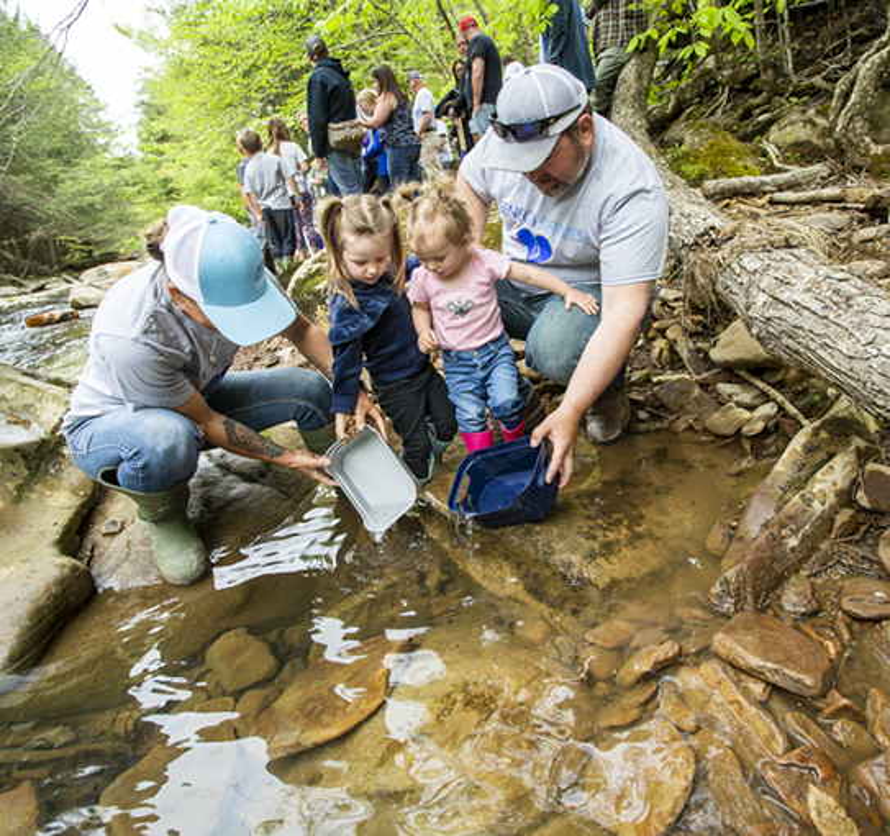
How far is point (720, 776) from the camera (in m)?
1.261
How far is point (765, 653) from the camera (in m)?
1.486
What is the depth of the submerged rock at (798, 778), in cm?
125.2
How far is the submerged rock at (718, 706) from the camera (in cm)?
142.7
